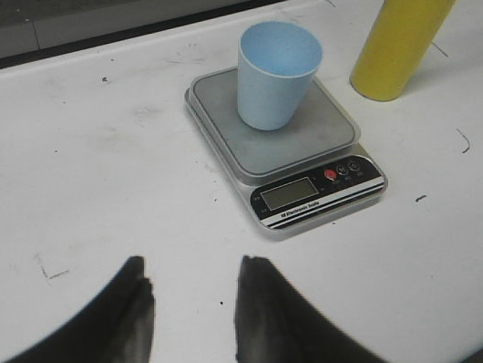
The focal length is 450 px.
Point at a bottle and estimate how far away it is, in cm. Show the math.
Pixel: (414, 12)
Edge pixels: (376, 19), (426, 49)
Apparent size = √((426 − 376)² + (49 − 19)²) = 58 px
Actual size ≈ 6.1 cm
Distance from the camera = focal length × actual size ÷ apparent size = 450 × 6.1 ÷ 58 = 47.3 cm
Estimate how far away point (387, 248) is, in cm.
42.7
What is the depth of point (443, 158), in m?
0.497
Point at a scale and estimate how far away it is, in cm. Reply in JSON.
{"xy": [303, 174], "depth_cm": 44.2}
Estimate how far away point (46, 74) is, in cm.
53.0
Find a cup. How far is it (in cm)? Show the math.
Pixel: (281, 53)
Edge pixels: (277, 127), (281, 21)
Apparent size = √((281 − 277)² + (127 − 21)²) = 106 px
Actual size ≈ 9.9 cm
Distance from the camera = focal length × actual size ÷ apparent size = 450 × 9.9 ÷ 106 = 42.0 cm
